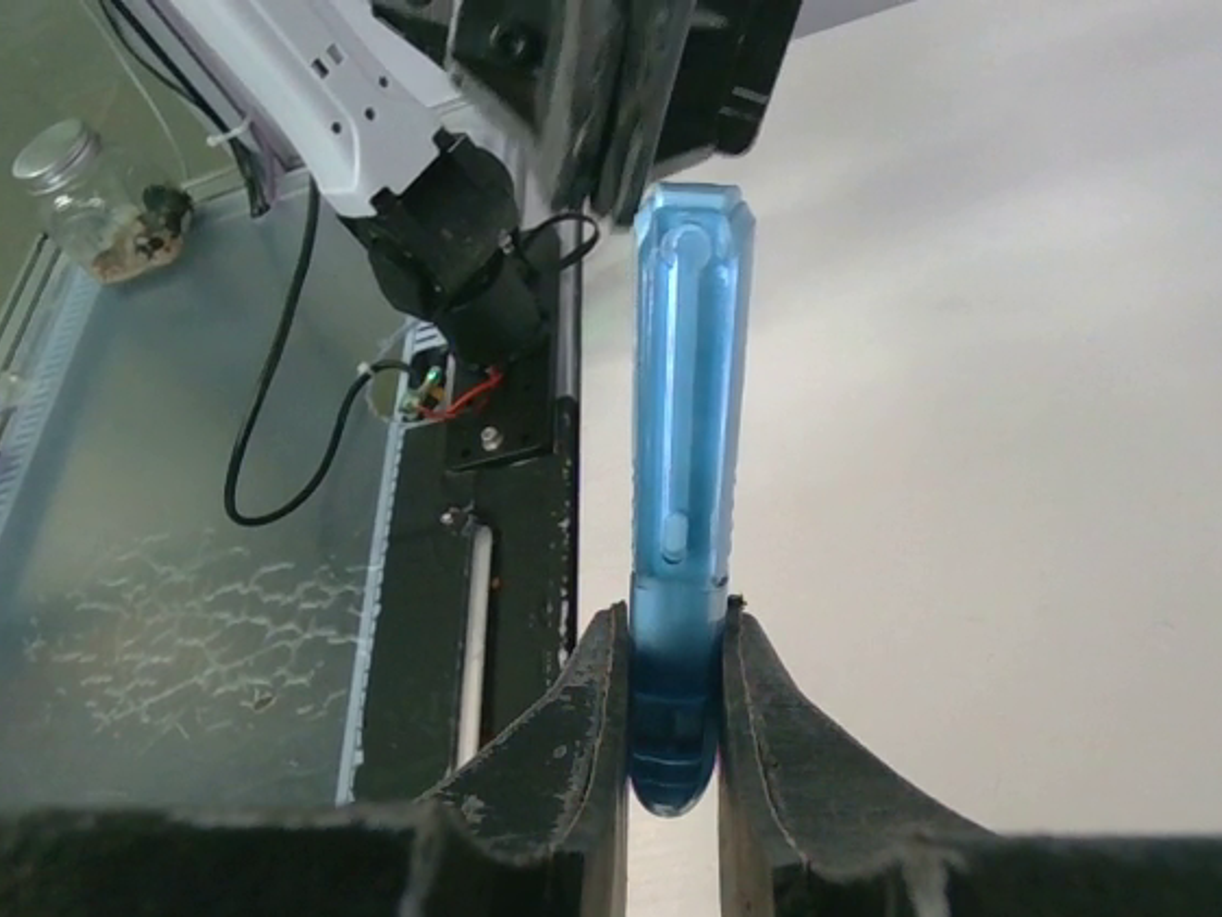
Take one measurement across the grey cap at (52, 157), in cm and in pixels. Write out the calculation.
True size ≈ 6.7 cm
Edges: (24, 184), (87, 126)
Apparent size = √((87 − 24)² + (184 − 126)²) = 86 px
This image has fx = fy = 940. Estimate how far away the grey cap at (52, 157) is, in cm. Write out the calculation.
Depth = focal length × true size ÷ apparent size = 940 × 6.7 ÷ 86 = 73.2 cm
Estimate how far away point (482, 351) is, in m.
0.58
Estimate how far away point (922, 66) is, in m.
0.64
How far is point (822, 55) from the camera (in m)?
0.68
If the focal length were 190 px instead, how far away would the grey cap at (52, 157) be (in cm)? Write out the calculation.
Depth = focal length × true size ÷ apparent size = 190 × 6.7 ÷ 86 = 14.8 cm
